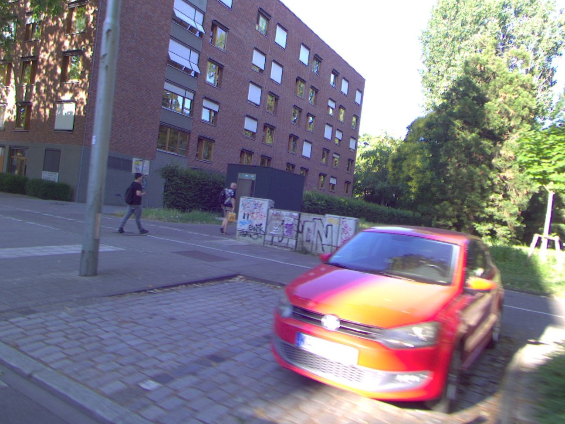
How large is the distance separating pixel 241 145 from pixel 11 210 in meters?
24.6

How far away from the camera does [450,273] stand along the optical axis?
477 centimetres

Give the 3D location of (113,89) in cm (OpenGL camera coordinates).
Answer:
(-273, 190, -689)

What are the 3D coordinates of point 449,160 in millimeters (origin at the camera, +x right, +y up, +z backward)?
(12314, 3665, -31857)

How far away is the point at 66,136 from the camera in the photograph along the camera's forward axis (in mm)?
26622

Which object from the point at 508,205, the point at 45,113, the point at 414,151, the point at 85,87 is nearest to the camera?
the point at 85,87

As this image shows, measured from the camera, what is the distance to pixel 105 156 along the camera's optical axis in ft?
22.5

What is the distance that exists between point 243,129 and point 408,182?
50.1 ft

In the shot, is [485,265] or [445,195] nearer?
[485,265]

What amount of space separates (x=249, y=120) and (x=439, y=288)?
37.4 meters

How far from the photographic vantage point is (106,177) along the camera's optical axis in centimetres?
692

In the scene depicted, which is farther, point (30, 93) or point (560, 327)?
point (30, 93)

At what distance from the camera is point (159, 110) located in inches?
1204

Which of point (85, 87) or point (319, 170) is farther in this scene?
point (319, 170)

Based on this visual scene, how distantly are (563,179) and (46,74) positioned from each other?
2942cm

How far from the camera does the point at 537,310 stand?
8495mm

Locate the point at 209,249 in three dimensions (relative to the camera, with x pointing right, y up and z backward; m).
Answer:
(-1.97, -0.99, -11.55)

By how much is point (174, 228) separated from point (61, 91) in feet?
54.3

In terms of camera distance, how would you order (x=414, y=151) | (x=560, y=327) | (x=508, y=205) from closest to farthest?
(x=560, y=327)
(x=508, y=205)
(x=414, y=151)

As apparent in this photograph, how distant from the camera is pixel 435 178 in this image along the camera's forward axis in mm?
32190

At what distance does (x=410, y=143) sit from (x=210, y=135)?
1794 cm

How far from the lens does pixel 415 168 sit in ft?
112

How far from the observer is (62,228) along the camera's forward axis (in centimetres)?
1269
